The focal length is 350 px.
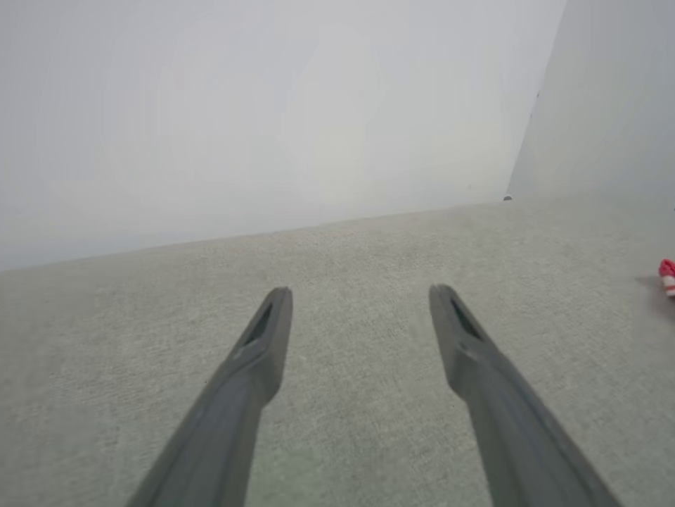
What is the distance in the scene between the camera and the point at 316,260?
297mm

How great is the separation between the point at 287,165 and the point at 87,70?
24.7cm

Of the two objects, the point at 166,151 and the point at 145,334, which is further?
the point at 166,151

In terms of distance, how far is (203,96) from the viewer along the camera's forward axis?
0.42m

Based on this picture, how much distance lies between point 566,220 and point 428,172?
0.29 meters

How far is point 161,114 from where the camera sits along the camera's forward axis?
1.358ft

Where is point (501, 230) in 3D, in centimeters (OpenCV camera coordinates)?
(16.9, -2.4, 34.6)

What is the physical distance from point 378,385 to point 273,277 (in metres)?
0.12

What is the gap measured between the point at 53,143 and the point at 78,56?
98 millimetres

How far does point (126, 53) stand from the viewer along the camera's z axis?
37.2 cm

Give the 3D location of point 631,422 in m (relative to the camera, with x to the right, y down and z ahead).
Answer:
(0.157, 0.092, 0.172)

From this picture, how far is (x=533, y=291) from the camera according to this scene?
262 mm

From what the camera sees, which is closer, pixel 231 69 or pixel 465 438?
pixel 465 438

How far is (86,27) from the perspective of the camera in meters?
0.34

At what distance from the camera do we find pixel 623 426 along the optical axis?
0.17 metres

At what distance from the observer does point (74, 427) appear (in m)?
0.17

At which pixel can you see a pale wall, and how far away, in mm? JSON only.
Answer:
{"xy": [196, 105], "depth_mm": 424}
